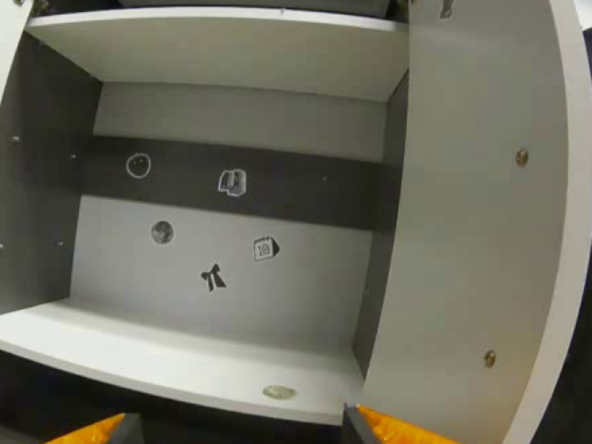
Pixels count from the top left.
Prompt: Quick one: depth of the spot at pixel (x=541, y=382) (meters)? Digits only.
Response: 0.136

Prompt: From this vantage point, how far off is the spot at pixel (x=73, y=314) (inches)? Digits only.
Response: 22.1

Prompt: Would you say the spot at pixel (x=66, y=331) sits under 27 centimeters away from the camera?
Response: No.

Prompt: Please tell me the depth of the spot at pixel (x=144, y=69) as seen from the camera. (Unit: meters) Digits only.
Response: 0.586

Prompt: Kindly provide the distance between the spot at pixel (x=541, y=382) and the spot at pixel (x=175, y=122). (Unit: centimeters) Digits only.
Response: 63.7

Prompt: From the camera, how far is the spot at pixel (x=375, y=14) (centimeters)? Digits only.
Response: 65.2

